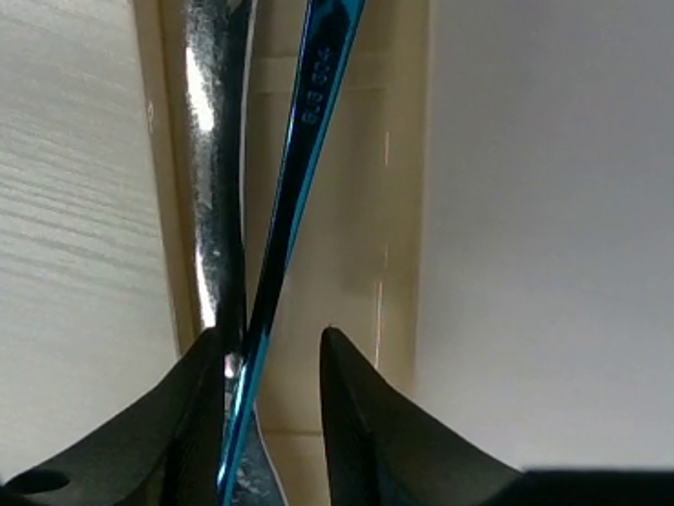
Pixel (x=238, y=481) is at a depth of 16.3 centimetres.
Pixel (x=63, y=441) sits 18.2 centimetres from the camera.
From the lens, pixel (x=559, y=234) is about 16.5 centimetres away.
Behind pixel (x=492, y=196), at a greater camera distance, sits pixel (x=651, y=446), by 4.2 centimetres.
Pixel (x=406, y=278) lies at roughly 16.6 centimetres from the camera.
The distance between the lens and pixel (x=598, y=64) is 14.7 centimetres.
